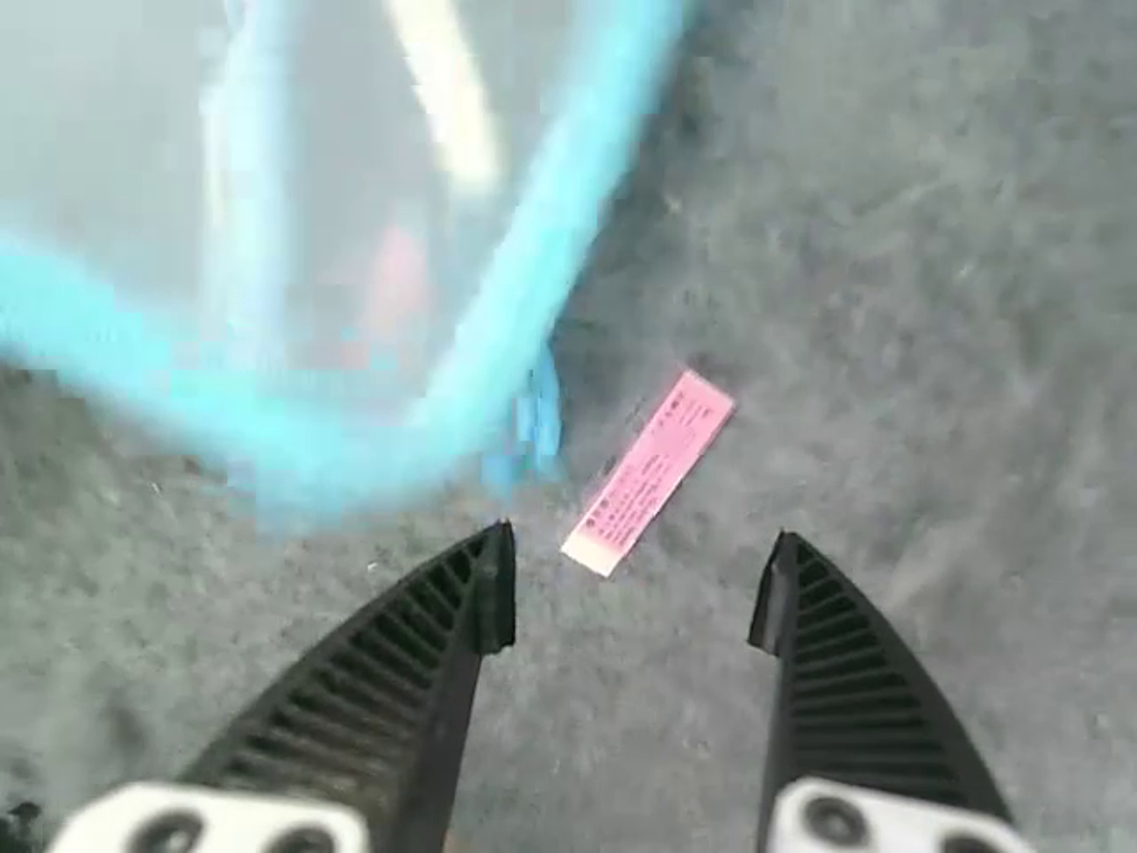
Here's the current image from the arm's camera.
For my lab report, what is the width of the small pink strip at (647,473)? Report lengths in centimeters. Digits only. 1.7
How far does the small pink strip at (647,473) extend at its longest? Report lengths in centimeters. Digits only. 6.0
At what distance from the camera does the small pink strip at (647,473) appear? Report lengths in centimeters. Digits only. 21.0
